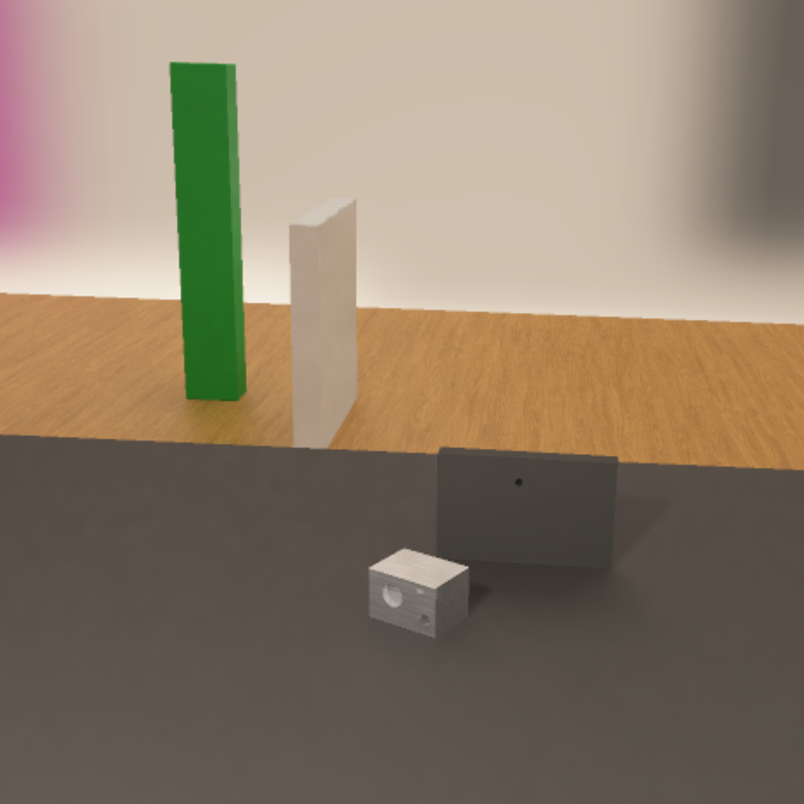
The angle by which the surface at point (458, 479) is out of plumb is 0°.
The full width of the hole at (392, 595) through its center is 2.1cm.
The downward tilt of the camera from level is 16°.
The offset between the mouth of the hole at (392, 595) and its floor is 0.7cm.
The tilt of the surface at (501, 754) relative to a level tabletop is 0°.
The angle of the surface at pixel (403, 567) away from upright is 89°.
